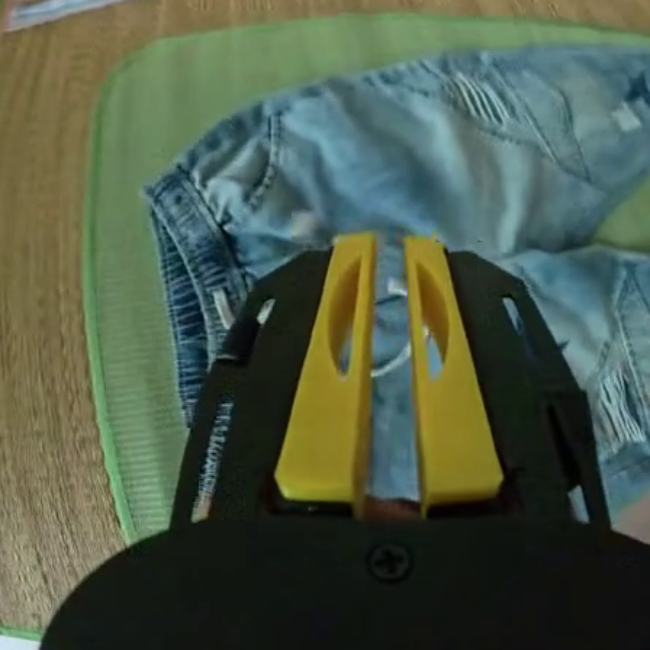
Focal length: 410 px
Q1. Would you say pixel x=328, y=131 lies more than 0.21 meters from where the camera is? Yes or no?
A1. yes

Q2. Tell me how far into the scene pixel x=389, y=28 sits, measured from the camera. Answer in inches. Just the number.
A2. 19.7

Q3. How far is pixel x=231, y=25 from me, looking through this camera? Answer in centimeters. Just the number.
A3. 49.7

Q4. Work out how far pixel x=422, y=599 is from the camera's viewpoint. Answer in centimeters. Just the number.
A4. 4.8

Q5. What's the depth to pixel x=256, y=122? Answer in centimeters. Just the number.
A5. 45.0

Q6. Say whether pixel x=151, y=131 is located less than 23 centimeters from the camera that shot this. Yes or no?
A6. no

